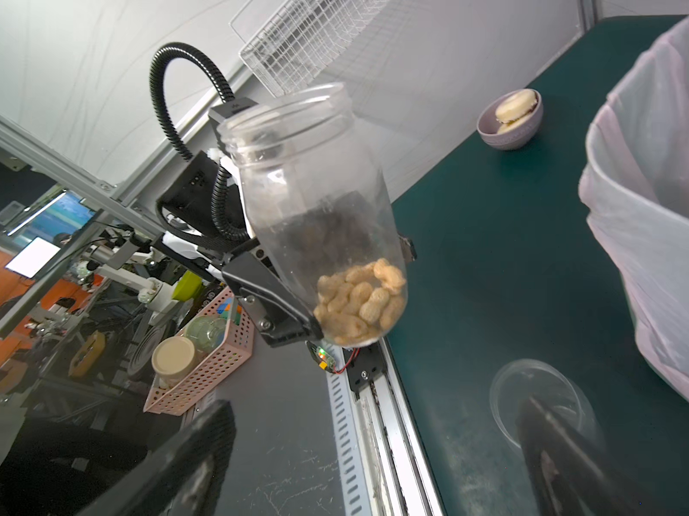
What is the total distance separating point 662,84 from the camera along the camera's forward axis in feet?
0.481

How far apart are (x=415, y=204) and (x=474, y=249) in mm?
209

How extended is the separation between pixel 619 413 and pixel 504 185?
0.371 meters

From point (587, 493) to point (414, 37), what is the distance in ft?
2.379

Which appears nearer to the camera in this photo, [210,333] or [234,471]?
[234,471]

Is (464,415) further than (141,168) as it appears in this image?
No

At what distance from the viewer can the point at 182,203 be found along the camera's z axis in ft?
0.837

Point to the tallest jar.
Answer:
(316, 214)

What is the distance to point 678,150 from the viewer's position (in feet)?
0.518

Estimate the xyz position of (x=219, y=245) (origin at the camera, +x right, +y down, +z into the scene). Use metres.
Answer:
(-0.111, -0.011, 0.276)

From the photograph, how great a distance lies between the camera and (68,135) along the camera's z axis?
58.5 cm

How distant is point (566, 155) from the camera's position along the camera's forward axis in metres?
0.459

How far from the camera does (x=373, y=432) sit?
1.361 feet

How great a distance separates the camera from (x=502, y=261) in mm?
433

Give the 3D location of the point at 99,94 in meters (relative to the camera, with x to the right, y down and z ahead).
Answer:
(-0.434, -0.273, 0.559)

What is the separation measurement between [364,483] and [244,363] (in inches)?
17.63

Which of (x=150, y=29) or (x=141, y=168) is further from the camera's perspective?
(x=141, y=168)

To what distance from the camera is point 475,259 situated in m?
0.469
